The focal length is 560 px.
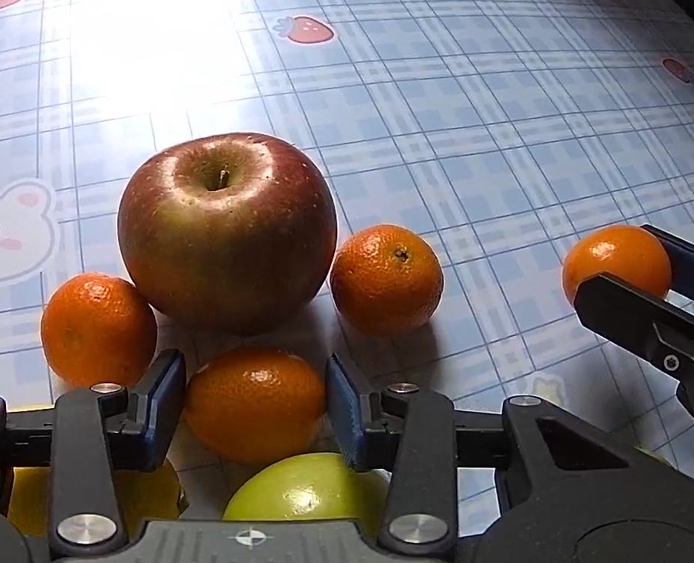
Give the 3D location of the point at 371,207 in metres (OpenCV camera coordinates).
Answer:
(0.010, -0.030, 0.226)

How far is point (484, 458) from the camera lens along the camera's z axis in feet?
0.333

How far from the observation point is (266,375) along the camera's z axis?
0.463 ft

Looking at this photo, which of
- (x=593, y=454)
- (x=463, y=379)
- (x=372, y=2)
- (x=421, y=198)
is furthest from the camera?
(x=372, y=2)

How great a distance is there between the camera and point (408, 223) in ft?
0.740

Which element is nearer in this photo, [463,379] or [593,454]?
[593,454]

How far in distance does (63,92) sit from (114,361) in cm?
14.7

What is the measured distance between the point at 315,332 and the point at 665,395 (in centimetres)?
15.4

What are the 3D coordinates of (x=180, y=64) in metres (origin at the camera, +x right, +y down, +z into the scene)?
(-0.078, -0.104, 0.245)

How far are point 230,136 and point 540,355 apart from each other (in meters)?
0.141

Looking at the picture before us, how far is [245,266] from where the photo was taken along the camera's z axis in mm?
146

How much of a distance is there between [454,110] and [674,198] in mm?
134

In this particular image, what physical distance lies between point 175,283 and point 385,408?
2.72 inches

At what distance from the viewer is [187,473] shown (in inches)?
6.39

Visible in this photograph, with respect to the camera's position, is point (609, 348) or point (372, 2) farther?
point (372, 2)

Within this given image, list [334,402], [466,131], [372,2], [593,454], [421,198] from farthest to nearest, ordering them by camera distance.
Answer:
[372,2], [466,131], [421,198], [334,402], [593,454]

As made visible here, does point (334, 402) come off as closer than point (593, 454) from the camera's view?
No

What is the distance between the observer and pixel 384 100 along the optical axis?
256 millimetres

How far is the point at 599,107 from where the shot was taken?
28.9cm

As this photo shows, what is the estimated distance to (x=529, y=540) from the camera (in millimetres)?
63

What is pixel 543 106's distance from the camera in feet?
0.910

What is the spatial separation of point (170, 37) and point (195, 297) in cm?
17.1

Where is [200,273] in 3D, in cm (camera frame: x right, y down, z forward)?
(-3.9, -0.2, 14.5)
